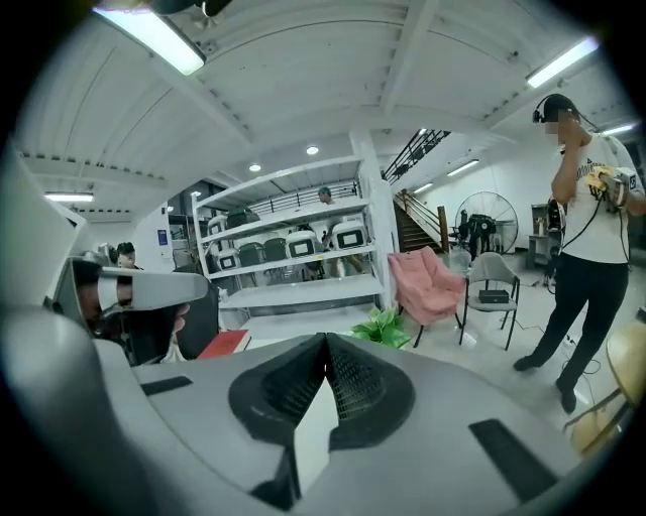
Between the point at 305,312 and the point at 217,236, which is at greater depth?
the point at 305,312
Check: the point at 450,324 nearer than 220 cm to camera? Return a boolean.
true
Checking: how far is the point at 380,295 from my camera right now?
~197 cm
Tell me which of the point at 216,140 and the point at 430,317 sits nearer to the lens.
the point at 430,317
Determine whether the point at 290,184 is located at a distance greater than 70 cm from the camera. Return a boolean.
true
